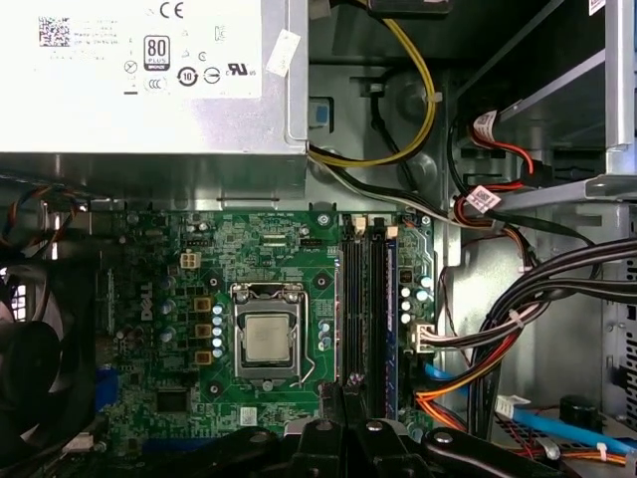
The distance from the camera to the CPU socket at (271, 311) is 27 centimeters.
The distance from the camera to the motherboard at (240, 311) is 27 centimeters.
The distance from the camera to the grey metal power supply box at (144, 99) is 13 centimeters.
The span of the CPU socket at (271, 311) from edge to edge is 5 centimeters.
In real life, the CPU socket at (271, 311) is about 7 centimeters long.
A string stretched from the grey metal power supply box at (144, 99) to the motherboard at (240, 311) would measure 17 centimeters.
